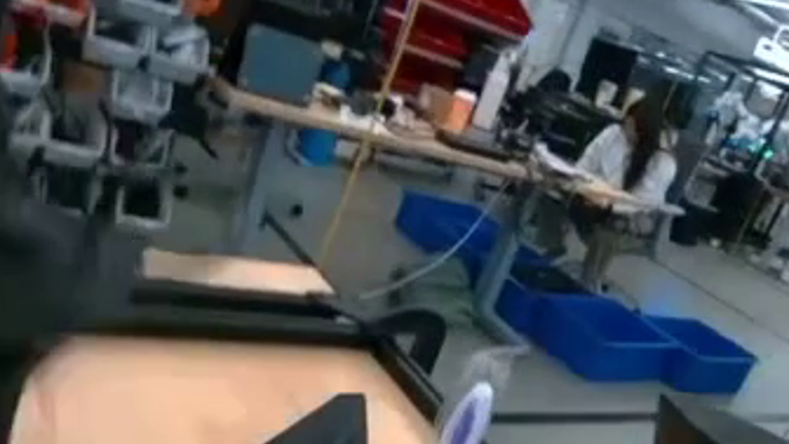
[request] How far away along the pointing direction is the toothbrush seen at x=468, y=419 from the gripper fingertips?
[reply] 6.3 inches or so.
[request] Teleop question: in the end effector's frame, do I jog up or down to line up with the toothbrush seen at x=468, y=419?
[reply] You'd move down.
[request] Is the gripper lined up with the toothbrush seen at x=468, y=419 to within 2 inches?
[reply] No.
